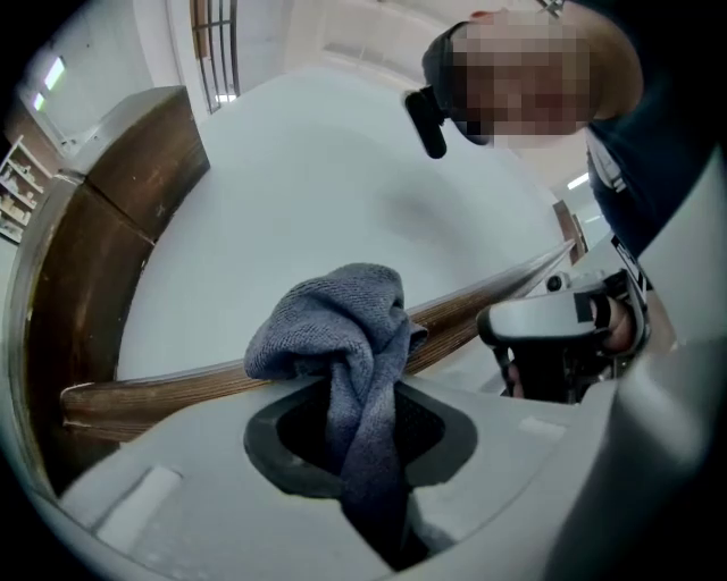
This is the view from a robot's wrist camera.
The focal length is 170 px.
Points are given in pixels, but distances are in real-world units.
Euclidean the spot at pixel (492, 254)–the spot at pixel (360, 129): 626 millimetres
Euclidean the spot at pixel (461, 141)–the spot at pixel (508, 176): 334 millimetres
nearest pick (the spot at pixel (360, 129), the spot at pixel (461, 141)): The spot at pixel (360, 129)
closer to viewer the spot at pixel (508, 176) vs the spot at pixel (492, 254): The spot at pixel (492, 254)
